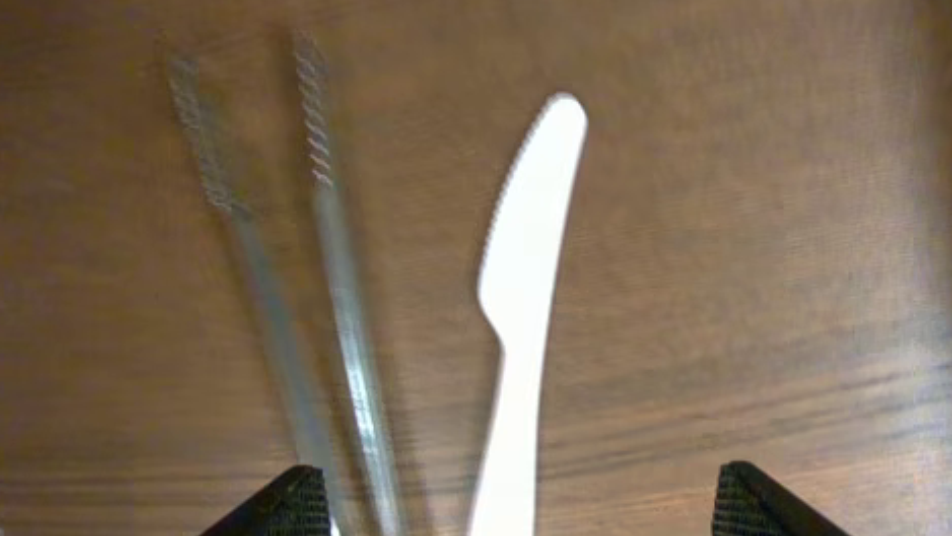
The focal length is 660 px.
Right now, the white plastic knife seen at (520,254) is 12.8 centimeters from the gripper tips.
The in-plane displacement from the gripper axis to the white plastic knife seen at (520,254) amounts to 0.1 centimeters left and 2.0 centimeters down.
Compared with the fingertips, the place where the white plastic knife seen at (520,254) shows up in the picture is higher.
